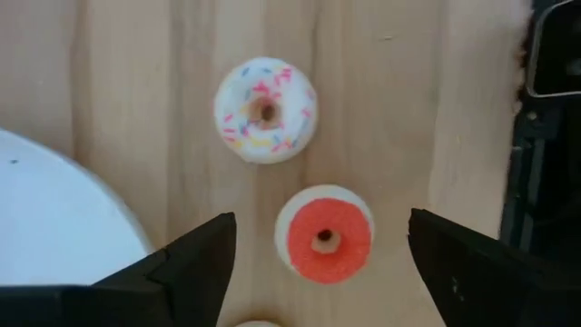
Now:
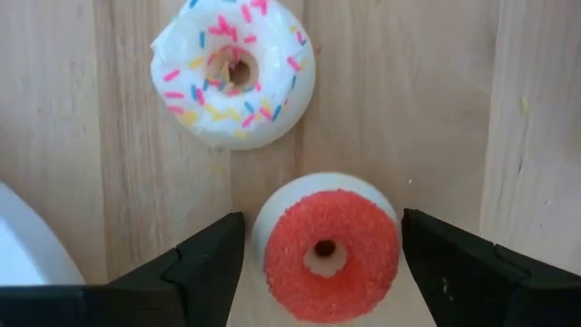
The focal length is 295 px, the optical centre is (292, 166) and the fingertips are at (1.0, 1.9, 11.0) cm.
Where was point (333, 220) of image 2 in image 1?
[330, 217]
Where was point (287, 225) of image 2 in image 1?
[300, 220]
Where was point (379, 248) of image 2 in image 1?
[360, 235]
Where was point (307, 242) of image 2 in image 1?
[313, 231]
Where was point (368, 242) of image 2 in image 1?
[353, 231]
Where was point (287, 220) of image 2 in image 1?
[300, 216]
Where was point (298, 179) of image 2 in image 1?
[307, 188]
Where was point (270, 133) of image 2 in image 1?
[289, 154]
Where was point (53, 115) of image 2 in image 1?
[135, 136]
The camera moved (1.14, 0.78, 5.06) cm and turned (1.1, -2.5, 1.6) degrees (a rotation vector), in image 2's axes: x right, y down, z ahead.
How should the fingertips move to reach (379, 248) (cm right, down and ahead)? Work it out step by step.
In image 1: (360, 235)
Lens distortion: small, but the parallax is too slight for a reliable depth
Depth by eye ≈ 9.1 cm
Right of the camera = (x − centre x) × depth / focal length = (379 − 292) × 9.1 / 295 = 2.7 cm
Down from the camera = (y − centre y) × depth / focal length = (248 − 166) × 9.1 / 295 = 2.5 cm
From the fingertips = (right, down, depth) − fingertips = (2.7, 2.5, 9.1) − (1.0, 1.9, 11.0) = (1.7, 0.6, -1.9) cm
Would the fingertips close on that exact spot? yes
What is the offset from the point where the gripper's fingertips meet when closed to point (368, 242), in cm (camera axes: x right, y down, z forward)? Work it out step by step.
In image 1: (353, 231)
Lens distortion: small
Without the rotation = (353, 231) rotated by (-1.1, 2.5, -1.6) degrees = (369, 236)
Parallax in y = 236 − 242 = -6 px, too small to triangulate
Depth by eye ≈ 9.0 cm
Right of the camera = (x − centre x) × depth / focal length = (368 − 292) × 9.0 / 295 = 2.3 cm
Down from the camera = (y − centre y) × depth / focal length = (242 − 166) × 9.0 / 295 = 2.3 cm
From the fingertips = (right, down, depth) − fingertips = (2.3, 2.3, 9.0) − (1.0, 1.9, 11.0) = (1.3, 0.4, -2.0) cm
Would the fingertips close on that exact spot? yes
